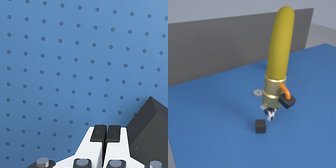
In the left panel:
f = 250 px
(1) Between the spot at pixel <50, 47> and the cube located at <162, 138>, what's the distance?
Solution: 9.9 cm
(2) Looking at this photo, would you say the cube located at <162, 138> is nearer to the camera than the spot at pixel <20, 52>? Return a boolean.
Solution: True
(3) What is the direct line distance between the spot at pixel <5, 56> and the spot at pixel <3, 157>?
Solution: 8.0 cm
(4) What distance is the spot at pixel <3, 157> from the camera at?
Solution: 20.6 cm
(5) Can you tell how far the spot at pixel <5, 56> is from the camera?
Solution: 18.8 cm
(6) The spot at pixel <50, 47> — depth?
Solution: 18.1 cm
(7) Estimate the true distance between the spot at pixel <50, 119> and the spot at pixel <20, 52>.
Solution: 5.4 cm
